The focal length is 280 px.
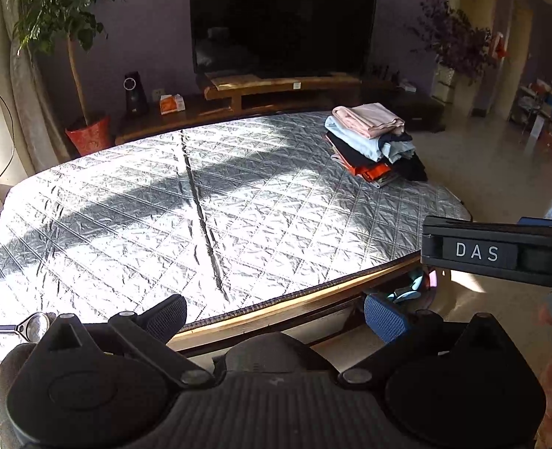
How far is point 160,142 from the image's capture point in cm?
75.9

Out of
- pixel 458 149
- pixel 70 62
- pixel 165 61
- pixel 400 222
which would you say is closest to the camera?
pixel 400 222

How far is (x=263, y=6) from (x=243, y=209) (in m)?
1.142

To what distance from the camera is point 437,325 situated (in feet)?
0.274

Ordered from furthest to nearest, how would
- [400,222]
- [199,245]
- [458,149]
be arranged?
[458,149] → [400,222] → [199,245]

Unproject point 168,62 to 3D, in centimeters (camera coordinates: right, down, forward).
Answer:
(-53.7, -81.2, 113.6)

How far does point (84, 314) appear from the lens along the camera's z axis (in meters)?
0.360

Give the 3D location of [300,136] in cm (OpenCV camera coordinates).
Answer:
(7.2, -26.1, 79.0)

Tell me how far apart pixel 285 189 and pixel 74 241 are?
47.8 centimetres

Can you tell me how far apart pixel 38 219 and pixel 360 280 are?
769mm

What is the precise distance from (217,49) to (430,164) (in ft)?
4.589

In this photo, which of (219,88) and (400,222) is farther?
(219,88)

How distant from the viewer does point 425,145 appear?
1699 mm

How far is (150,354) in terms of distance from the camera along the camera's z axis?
6.8cm

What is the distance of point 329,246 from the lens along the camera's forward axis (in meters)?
0.489

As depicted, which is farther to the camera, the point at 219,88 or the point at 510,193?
the point at 510,193

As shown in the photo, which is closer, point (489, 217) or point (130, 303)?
point (130, 303)

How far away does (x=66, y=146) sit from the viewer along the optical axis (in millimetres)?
1072

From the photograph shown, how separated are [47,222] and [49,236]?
63 millimetres

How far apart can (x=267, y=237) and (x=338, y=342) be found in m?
0.334

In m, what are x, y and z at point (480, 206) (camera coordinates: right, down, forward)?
(1.192, -0.115, 1.284)

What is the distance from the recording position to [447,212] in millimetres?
571

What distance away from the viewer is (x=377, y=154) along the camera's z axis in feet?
1.750
